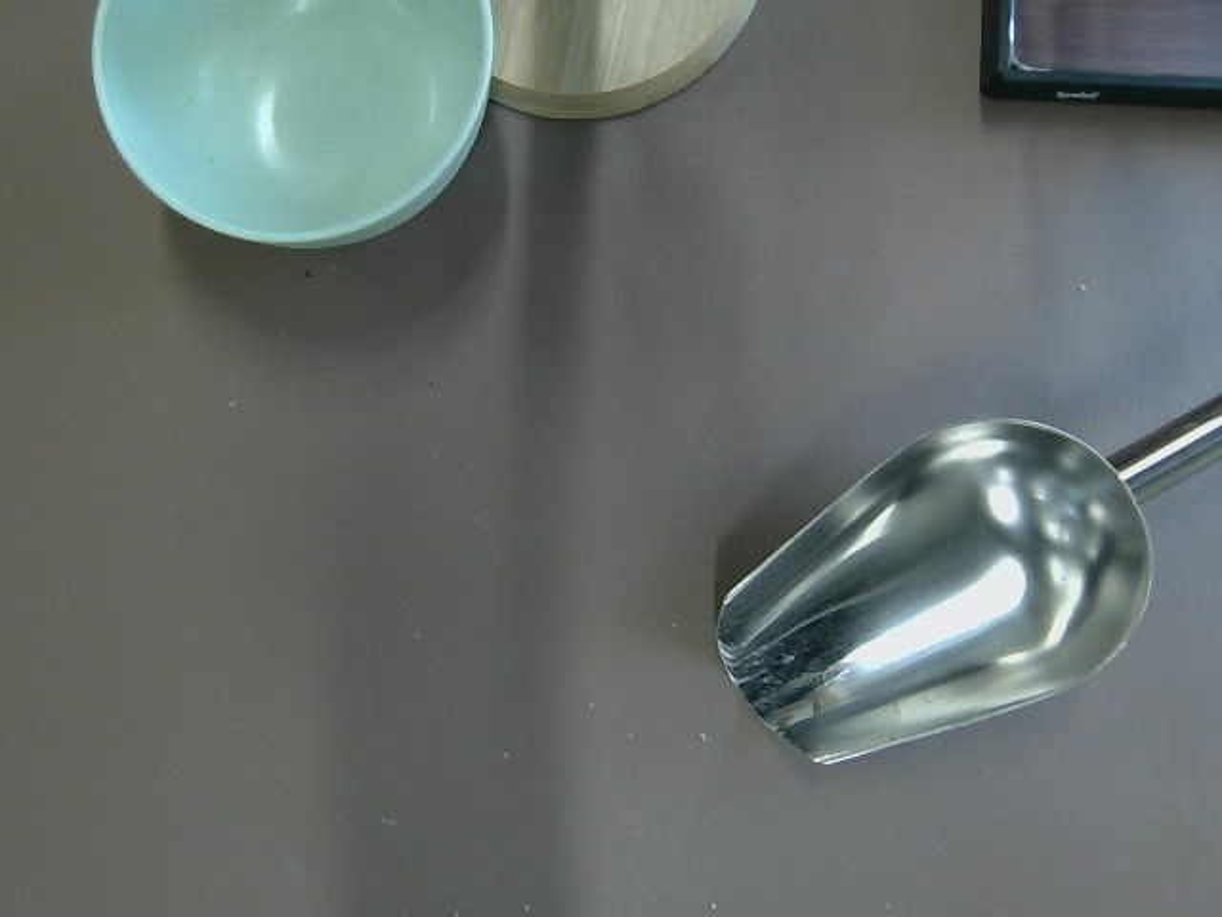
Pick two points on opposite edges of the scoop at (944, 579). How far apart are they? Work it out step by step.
True span: about 14.8 cm
Edge pixels: (721, 651), (1143, 516)
Span in pixels = sqrt((1143 - 721)^2 + (651 - 516)^2) = 443 px
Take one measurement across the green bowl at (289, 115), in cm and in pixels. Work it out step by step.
True span: about 12.6 cm
Edge pixels: (105, 124), (482, 124)
Span in pixels = 482 - 105 = 377 px
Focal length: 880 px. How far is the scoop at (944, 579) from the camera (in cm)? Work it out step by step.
Depth = focal length * true span / span in pixels = 880 * 14.8 / 443 = 29.4 cm
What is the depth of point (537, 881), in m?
0.330
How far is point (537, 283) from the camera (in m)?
0.344
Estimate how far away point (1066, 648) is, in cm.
29.9
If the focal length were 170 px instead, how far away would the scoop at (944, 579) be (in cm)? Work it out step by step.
Depth = focal length * true span / span in pixels = 170 * 14.8 / 443 = 5.7 cm
